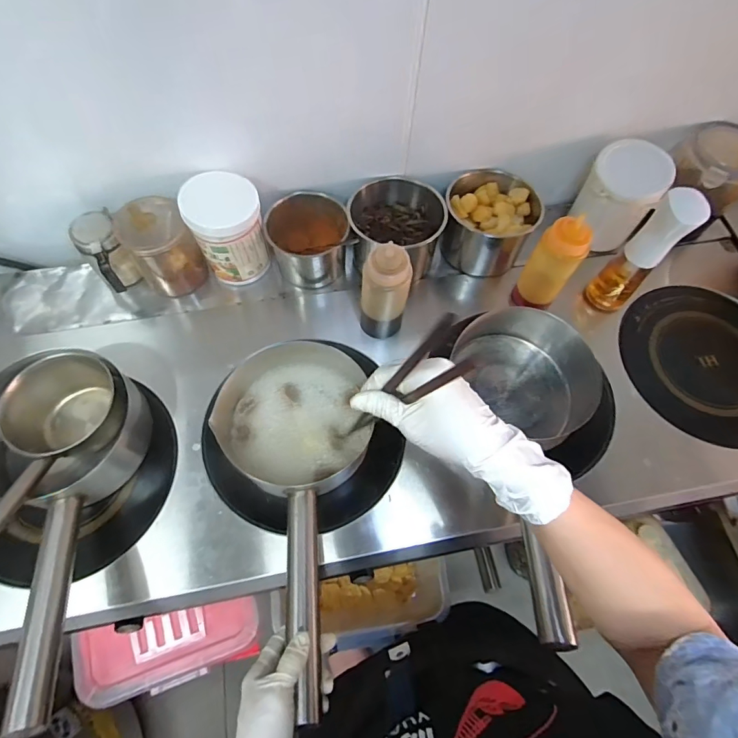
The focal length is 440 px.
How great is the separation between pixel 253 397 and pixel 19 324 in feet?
1.338

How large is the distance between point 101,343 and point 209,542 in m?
0.607

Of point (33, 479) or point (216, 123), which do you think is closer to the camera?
point (33, 479)

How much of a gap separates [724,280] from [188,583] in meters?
1.376

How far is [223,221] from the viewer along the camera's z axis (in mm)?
674

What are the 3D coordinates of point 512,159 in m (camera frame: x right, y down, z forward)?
(0.282, -0.414, 0.874)

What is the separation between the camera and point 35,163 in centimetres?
82.9

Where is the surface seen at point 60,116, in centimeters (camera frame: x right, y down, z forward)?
(-58.9, -48.2, 84.6)

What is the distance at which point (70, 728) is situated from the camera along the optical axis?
84.9 cm

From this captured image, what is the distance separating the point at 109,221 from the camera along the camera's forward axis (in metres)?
0.689

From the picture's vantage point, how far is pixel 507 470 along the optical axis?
0.339 metres

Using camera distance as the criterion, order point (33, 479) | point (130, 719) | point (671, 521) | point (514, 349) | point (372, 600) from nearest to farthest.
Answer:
point (33, 479), point (514, 349), point (372, 600), point (130, 719), point (671, 521)

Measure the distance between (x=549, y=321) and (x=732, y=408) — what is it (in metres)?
0.337

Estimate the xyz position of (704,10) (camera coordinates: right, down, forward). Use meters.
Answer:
(0.929, -0.993, 1.228)

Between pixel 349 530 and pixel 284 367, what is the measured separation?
0.746 m

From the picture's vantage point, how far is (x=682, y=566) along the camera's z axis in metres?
1.045

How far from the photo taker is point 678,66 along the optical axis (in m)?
1.334

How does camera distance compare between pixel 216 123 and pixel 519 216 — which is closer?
pixel 519 216

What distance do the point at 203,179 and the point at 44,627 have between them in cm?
58.5

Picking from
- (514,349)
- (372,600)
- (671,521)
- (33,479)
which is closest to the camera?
(33,479)

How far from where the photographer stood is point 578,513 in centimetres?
34.5

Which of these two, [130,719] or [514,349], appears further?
[130,719]

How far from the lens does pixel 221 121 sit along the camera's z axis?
95.5 centimetres
